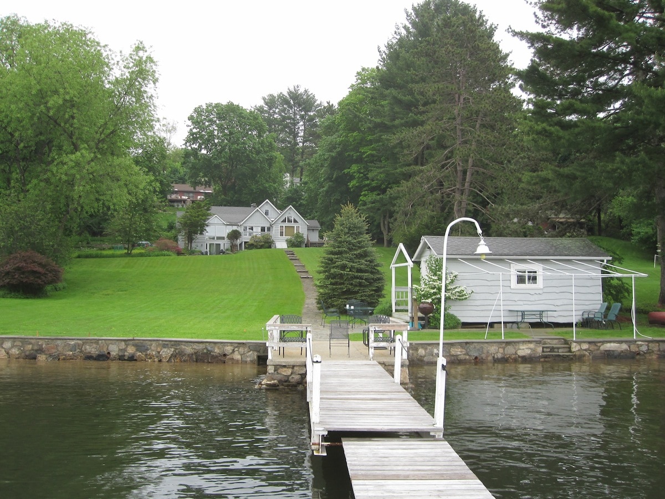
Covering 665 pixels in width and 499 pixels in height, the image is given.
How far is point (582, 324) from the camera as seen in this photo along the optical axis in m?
24.5

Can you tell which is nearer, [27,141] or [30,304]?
[30,304]

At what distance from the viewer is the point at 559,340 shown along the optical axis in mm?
20875

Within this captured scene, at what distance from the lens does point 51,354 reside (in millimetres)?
19781

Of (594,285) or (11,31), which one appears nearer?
(594,285)

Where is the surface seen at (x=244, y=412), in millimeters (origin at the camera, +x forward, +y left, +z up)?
(13242, 1972, -3642)

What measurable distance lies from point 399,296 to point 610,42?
14.6 m

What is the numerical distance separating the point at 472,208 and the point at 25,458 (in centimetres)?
3302

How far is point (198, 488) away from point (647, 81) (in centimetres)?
2334

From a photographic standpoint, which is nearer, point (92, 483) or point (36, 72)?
point (92, 483)

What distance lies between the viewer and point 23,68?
3406cm

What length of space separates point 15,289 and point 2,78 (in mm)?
12814

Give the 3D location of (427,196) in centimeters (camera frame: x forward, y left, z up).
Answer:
(3516, -563, 314)

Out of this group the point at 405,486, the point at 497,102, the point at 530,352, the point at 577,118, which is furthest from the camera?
the point at 497,102

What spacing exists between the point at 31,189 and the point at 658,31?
107 feet

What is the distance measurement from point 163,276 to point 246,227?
1094 inches

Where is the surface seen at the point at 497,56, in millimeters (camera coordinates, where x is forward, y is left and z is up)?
(34438, -9567, 11207)

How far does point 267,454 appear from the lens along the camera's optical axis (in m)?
10.4

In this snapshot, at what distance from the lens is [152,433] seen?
11.5 meters

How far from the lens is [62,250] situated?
34.5 metres

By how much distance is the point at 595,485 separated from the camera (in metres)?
8.96

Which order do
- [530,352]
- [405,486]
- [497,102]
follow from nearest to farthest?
[405,486], [530,352], [497,102]

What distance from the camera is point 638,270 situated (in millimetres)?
38406
